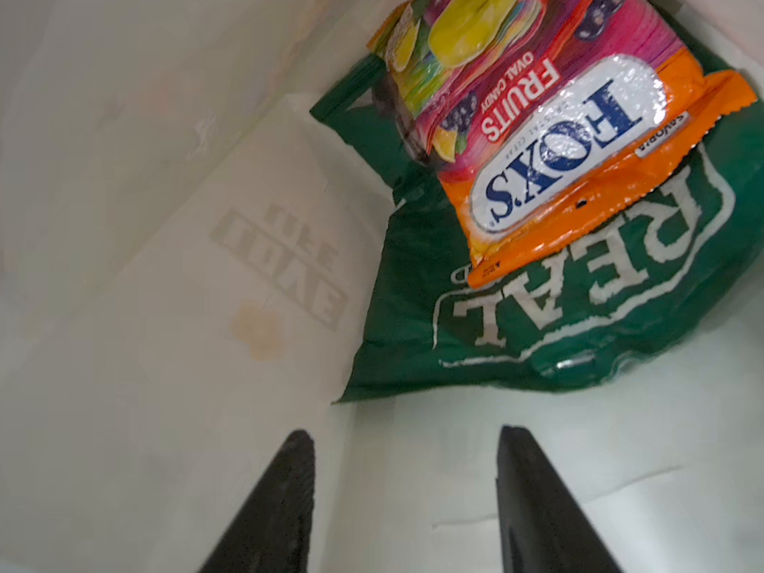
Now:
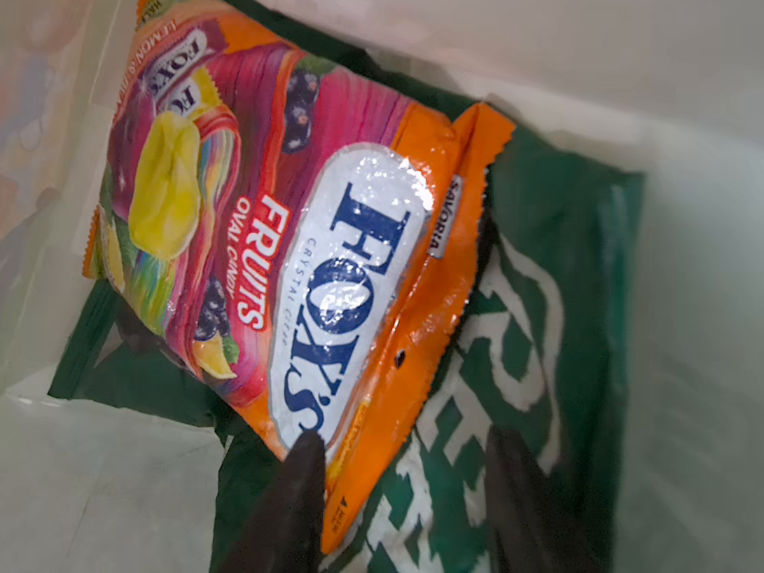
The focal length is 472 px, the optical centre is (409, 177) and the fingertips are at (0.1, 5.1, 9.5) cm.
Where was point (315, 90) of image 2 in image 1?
[618, 4]
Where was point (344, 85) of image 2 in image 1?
[640, 11]
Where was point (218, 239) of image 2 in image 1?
[493, 71]
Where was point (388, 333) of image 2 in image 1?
[576, 186]
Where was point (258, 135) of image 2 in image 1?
[560, 16]
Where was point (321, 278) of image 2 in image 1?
[559, 130]
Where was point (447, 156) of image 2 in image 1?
[691, 95]
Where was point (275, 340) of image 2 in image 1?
[500, 152]
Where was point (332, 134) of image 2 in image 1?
[617, 41]
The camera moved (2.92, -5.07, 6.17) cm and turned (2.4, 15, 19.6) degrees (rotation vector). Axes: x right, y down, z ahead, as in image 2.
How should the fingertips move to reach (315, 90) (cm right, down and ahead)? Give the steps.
Match in image 1: (618, 4)
Lens distortion: small, but non-square pixels can throw off triangulation
Estimated depth ≈ 14.1 cm
Right of the camera ≈ -2.8 cm
Down from the camera ≈ -2.4 cm
From the fingertips = (right, down, depth) - fingertips = (-2.8, -2.4, 14.1) - (0.1, 5.1, 9.5) = (-2.9, -7.5, 4.6) cm
Between the fingers? no
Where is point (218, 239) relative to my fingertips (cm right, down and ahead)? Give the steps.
Match in image 1: (493, 71)
Lens distortion: small, but non-square pixels can throw off triangulation
Estimated depth ≈ 15.7 cm
Right of the camera ≈ -6.3 cm
Down from the camera ≈ 1.9 cm
From the fingertips = (right, down, depth) - fingertips = (-6.3, 1.9, 15.7) - (0.1, 5.1, 9.5) = (-6.4, -3.2, 6.2) cm
Between the fingers? no
